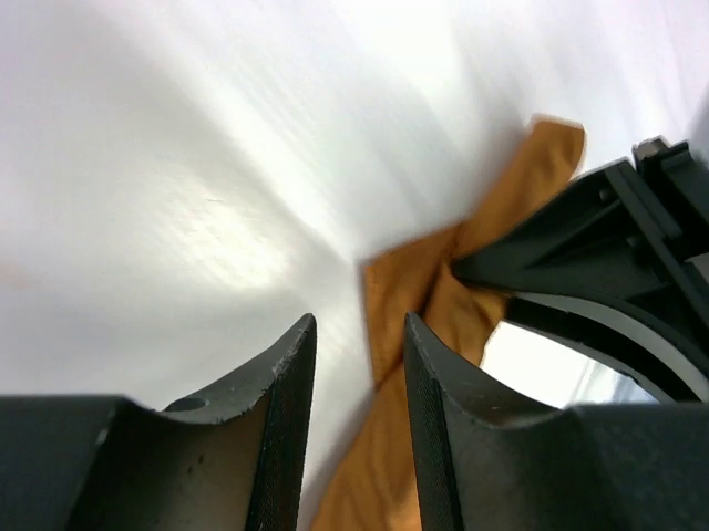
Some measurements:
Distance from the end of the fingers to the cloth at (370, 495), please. 8.9cm
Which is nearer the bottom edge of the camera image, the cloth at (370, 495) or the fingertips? the cloth at (370, 495)
